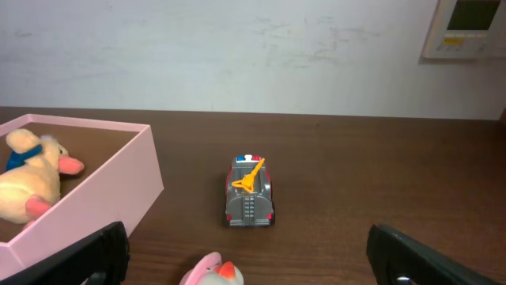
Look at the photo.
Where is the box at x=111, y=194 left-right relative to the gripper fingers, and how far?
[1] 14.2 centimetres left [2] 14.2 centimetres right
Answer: [1]
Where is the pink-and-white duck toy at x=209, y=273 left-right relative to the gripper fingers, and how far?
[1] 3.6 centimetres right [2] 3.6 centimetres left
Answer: [2]
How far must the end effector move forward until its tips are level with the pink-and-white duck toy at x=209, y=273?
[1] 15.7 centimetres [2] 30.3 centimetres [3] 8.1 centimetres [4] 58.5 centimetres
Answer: [3]
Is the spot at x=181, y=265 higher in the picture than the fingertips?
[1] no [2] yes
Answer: [1]
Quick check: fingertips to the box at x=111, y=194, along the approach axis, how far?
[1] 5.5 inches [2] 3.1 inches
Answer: [1]
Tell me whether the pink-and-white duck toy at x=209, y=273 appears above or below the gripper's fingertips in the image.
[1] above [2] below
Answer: [2]
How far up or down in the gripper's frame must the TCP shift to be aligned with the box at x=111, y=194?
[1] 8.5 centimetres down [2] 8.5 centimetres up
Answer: [1]
